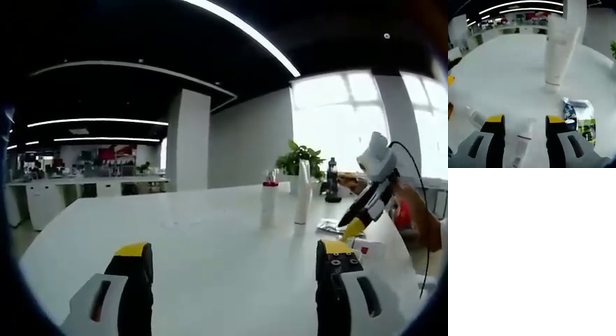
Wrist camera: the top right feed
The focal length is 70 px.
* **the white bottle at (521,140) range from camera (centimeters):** 10
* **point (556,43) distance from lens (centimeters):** 11
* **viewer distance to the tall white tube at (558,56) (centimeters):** 13
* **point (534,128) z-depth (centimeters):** 14
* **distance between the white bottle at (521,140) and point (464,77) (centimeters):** 36
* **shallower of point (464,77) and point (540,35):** point (464,77)
